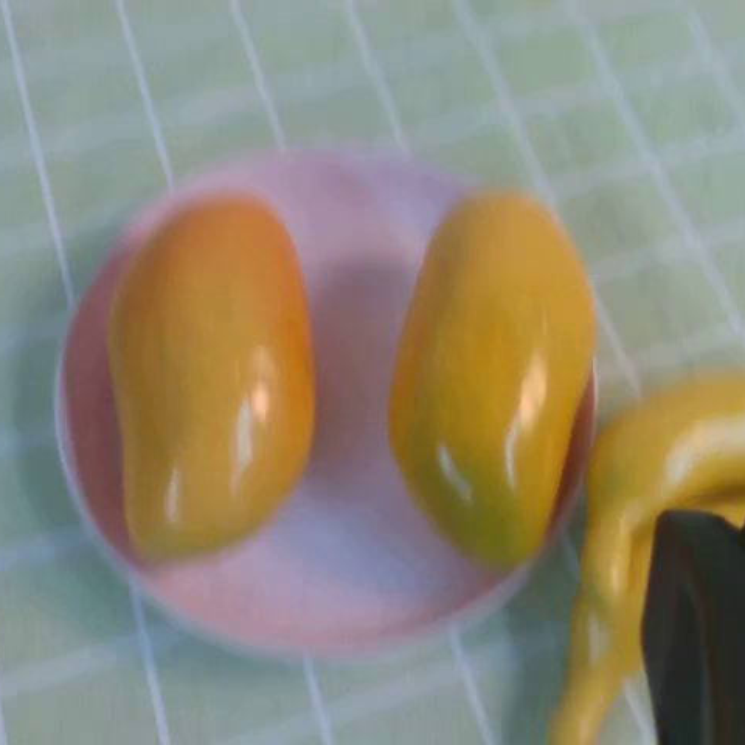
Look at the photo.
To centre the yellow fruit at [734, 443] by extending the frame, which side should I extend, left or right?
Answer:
Right
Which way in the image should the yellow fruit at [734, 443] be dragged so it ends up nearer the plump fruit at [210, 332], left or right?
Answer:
Left
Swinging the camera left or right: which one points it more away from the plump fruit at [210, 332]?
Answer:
Right
